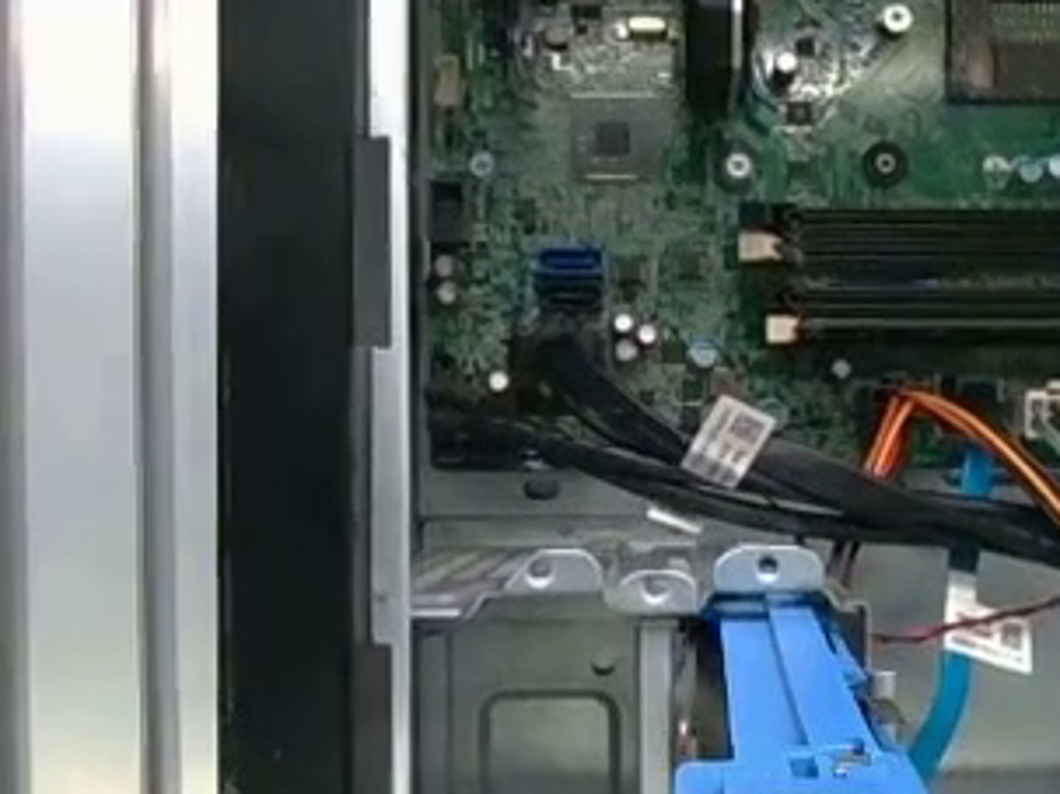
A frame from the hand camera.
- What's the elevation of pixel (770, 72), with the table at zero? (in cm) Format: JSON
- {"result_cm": 1.7}
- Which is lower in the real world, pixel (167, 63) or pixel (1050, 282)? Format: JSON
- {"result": "pixel (167, 63)"}
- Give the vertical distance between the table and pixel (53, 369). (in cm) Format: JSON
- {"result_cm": 0.0}
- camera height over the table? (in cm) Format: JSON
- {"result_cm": 37.9}
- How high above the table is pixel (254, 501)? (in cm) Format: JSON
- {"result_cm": 17.5}
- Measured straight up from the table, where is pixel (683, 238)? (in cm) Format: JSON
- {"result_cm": 1.6}
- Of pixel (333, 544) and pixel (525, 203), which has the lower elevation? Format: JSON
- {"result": "pixel (525, 203)"}
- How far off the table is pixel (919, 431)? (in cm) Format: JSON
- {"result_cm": 4.1}
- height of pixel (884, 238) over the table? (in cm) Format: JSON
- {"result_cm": 2.4}
